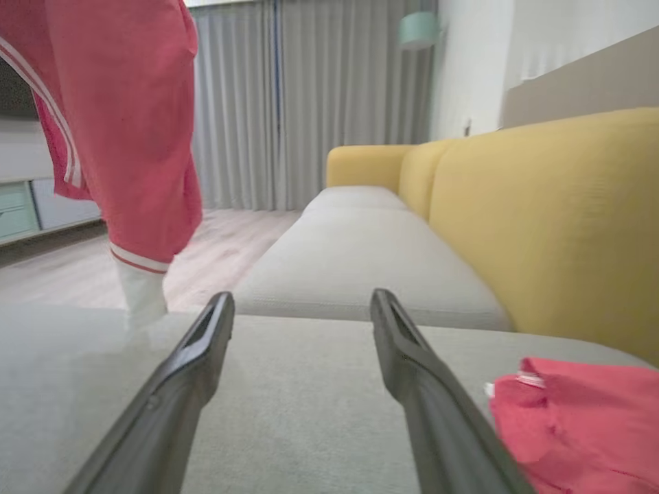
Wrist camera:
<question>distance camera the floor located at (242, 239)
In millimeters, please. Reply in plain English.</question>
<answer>From the viewpoint of this photo, the floor located at (242, 239) is 2507 mm away.</answer>
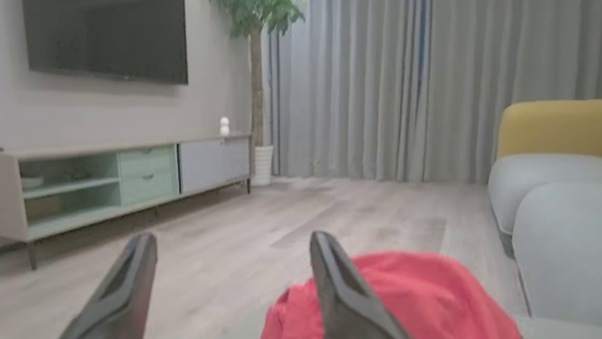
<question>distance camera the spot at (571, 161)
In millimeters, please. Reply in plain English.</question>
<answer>From the viewpoint of this photo, the spot at (571, 161) is 2141 mm away.</answer>
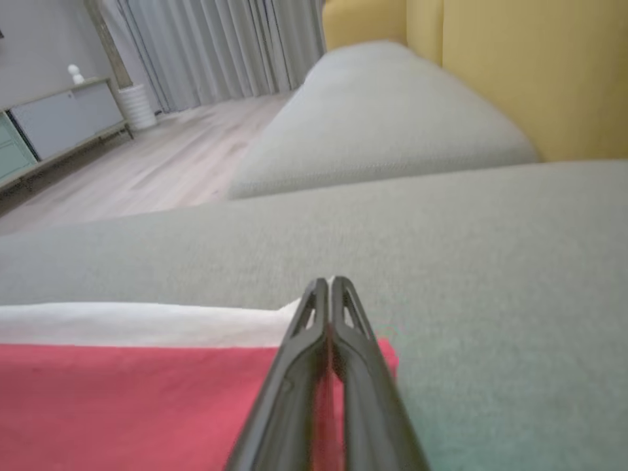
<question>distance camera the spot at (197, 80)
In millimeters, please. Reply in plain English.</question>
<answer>From the viewpoint of this photo, the spot at (197, 80) is 3589 mm away.</answer>
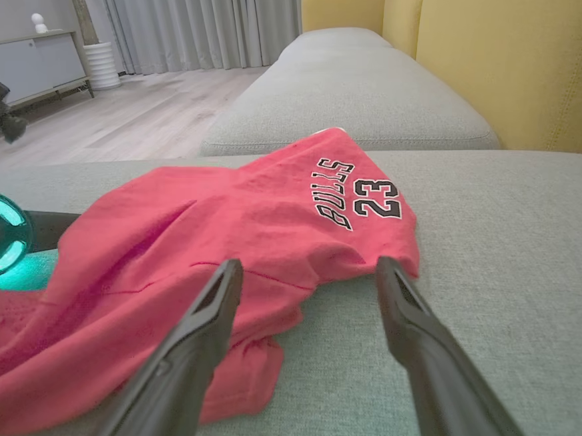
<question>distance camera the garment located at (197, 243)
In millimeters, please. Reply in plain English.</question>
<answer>From the viewpoint of this photo, the garment located at (197, 243) is 164 mm away.</answer>
